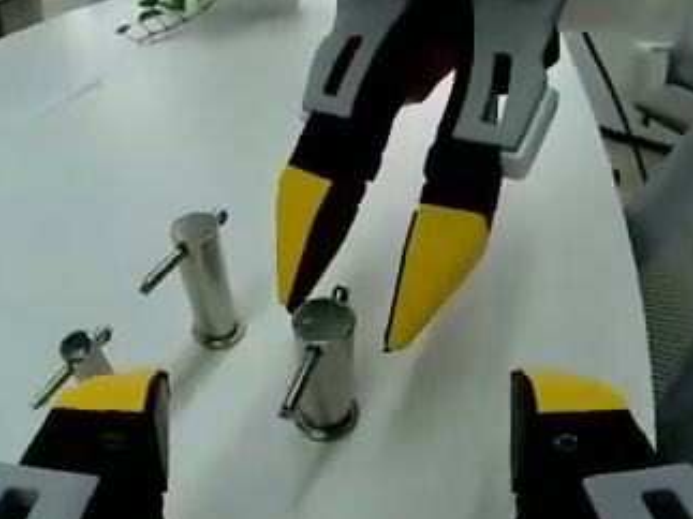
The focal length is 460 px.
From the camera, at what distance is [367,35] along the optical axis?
0.497ft

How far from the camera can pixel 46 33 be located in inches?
28.82

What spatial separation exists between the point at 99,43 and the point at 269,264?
627mm

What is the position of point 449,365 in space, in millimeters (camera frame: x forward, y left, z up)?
(205, -48, -51)

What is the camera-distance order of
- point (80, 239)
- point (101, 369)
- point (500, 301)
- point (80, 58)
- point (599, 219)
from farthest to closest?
point (80, 58)
point (599, 219)
point (80, 239)
point (500, 301)
point (101, 369)

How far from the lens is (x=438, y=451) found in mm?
172

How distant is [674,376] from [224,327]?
24.5 cm

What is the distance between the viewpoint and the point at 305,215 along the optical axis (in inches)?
6.02

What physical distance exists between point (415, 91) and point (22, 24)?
137.19 inches

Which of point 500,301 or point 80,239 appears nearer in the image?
point 500,301

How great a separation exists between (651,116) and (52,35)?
1.79 m

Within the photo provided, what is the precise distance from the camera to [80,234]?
0.26m

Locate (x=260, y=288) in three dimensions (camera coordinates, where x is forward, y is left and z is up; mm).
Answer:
(238, 45, -16)

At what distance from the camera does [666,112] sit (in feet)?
4.09

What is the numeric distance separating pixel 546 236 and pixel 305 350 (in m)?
0.20

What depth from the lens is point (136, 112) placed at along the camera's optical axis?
403mm

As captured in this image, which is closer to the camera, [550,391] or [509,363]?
[550,391]

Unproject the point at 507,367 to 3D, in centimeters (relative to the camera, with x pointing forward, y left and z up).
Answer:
(20.3, -7.6, -5.4)

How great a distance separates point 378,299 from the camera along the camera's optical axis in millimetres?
237

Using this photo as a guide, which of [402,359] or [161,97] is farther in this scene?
[161,97]

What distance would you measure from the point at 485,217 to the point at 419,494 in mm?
108

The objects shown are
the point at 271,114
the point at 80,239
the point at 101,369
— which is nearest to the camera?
the point at 101,369

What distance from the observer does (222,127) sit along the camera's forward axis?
37.9cm
